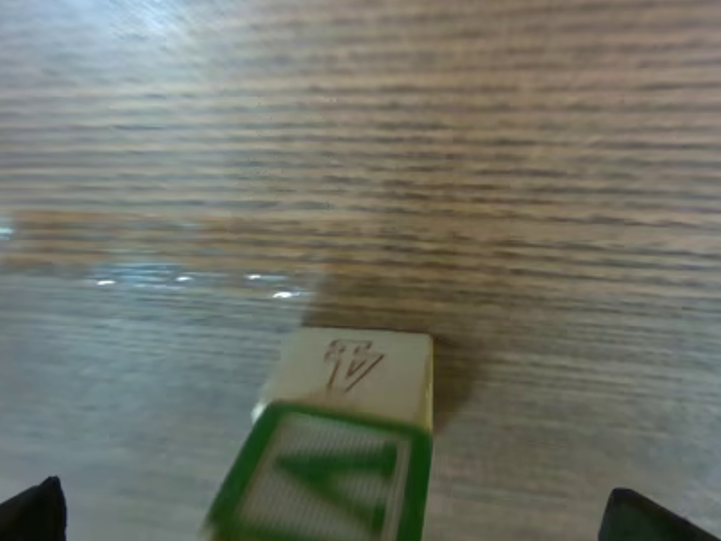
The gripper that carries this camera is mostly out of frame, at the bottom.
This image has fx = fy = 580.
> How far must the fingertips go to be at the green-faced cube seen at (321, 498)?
It measures 10 millimetres.
